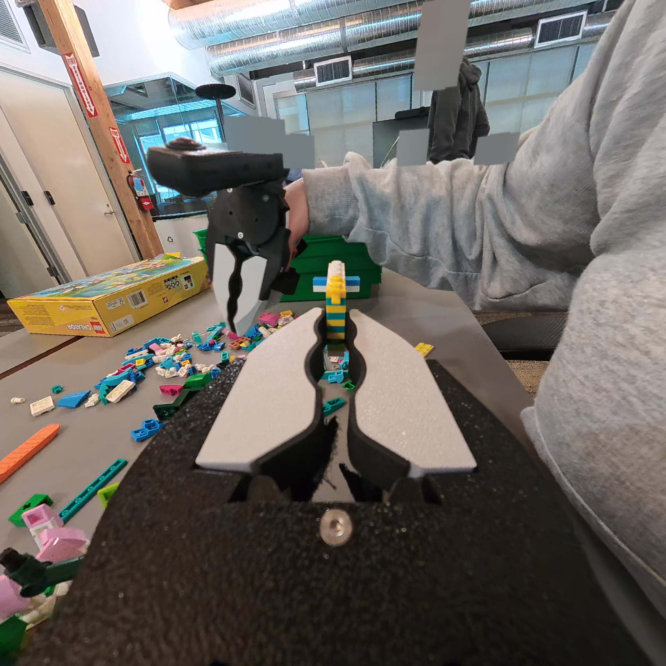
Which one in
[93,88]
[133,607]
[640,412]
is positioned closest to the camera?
[133,607]

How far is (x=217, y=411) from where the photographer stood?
7.6cm

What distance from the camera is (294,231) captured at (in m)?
0.297

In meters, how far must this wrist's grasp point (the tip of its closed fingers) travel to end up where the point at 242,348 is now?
0.237

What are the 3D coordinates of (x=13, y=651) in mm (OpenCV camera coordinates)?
(-122, 121, 106)

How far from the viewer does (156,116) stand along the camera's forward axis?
4.740m

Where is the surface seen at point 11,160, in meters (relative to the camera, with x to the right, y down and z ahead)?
(-3.489, -1.872, 3.037)

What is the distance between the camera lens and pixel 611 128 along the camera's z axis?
0.159m

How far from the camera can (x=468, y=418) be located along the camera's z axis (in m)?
0.075

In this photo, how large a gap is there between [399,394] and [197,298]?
0.570m

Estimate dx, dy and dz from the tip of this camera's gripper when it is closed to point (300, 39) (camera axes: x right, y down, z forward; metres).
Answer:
(-0.450, -4.108, 3.774)

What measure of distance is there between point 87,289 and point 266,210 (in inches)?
15.43

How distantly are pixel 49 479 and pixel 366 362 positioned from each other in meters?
0.261

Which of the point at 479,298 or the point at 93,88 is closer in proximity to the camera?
the point at 479,298

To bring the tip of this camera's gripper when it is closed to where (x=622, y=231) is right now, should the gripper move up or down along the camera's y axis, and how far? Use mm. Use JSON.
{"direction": "up", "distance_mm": 43}

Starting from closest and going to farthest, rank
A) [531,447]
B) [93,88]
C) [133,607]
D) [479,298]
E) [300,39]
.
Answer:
[133,607] < [531,447] < [479,298] < [93,88] < [300,39]

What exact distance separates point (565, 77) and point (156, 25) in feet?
20.570

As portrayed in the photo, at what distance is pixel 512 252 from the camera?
0.919ft

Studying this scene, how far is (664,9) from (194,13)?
5441mm

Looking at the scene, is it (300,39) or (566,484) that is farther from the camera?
(300,39)

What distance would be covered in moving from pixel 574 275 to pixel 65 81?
18.748 ft

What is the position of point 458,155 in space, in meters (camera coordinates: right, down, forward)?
(0.701, -0.997, 1.567)

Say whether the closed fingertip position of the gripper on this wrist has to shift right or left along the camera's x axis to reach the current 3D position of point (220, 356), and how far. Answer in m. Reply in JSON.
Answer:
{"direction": "left", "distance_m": 0.138}

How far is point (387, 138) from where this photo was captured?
4.918 meters

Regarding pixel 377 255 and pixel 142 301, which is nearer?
pixel 377 255

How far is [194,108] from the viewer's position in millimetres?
4715

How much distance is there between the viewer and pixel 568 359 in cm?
15.2
